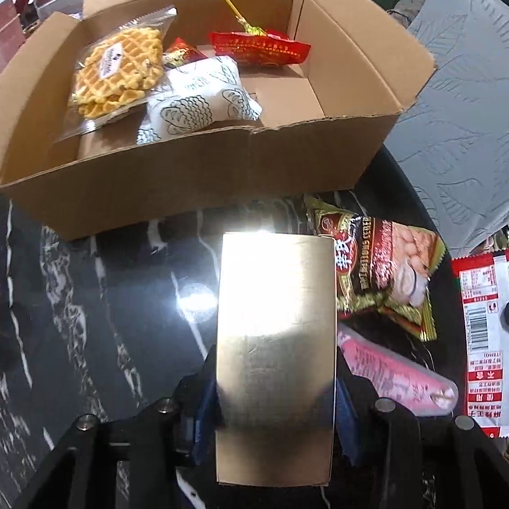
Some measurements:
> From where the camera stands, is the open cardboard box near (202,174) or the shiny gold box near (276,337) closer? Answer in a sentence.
Weighing the open cardboard box near (202,174) against the shiny gold box near (276,337) for camera distance, the nearer is the shiny gold box.
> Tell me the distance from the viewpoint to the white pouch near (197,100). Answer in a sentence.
The white pouch near (197,100) sits 16.4 centimetres from the camera.
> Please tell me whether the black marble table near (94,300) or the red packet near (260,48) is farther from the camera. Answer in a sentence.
Between the black marble table near (94,300) and the red packet near (260,48), the more distant from the lens is the red packet.
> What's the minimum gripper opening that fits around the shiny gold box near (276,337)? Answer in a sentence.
Side to side, the width of the shiny gold box near (276,337) is about 4.3 centimetres.
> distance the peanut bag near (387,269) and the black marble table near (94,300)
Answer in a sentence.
Going straight from the peanut bag near (387,269) to the black marble table near (94,300) covers 19.2 centimetres.
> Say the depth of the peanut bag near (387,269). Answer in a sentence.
Looking through the camera, the peanut bag near (387,269) is about 14.7 centimetres away.
